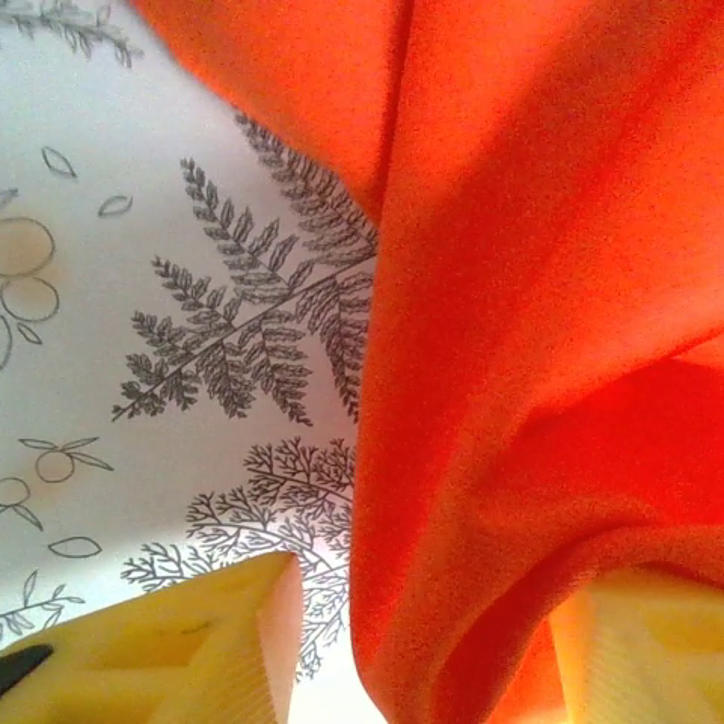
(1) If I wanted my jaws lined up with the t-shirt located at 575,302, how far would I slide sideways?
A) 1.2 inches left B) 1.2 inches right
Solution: B
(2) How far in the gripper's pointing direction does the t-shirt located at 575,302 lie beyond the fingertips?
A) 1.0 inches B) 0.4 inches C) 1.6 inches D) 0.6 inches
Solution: C
